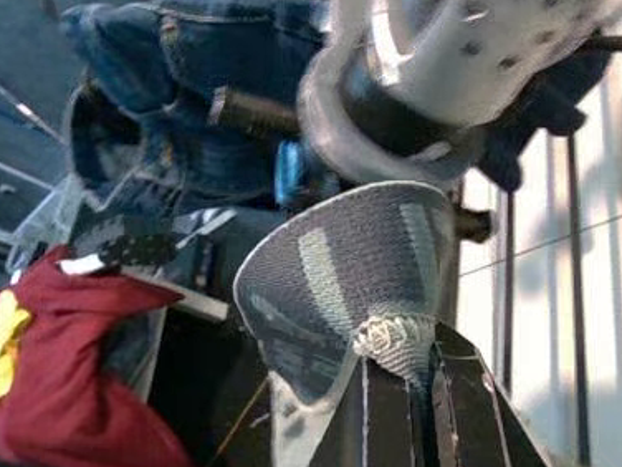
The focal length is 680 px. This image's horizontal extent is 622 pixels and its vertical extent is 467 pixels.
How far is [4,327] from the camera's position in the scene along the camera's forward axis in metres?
1.507

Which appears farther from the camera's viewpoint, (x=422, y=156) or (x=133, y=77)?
(x=133, y=77)

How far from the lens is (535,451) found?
0.244ft

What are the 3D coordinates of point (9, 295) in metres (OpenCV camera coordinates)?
(-0.681, 0.142, 1.555)

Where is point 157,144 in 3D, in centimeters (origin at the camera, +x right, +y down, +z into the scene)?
(-10.6, -6.1, 47.4)

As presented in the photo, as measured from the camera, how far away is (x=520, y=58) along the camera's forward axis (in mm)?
198

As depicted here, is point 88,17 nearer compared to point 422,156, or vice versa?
point 422,156

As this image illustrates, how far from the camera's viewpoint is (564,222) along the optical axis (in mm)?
1076

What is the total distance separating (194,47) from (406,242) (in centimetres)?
35.6

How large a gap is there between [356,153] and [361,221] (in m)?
0.140

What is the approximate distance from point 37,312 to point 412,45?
4.672ft

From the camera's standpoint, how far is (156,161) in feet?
1.576

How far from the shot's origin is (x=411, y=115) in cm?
22.3

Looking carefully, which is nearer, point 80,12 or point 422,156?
point 422,156

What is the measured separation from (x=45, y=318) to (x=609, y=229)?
1135mm

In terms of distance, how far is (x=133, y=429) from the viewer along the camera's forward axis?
4.266 ft

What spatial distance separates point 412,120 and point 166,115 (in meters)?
0.272

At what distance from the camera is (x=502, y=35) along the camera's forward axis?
0.191 meters

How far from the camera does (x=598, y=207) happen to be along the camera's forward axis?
104.3 cm

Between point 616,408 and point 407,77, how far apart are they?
0.821 metres

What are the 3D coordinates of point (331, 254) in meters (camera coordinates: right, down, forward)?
(0.003, 0.003, 0.102)
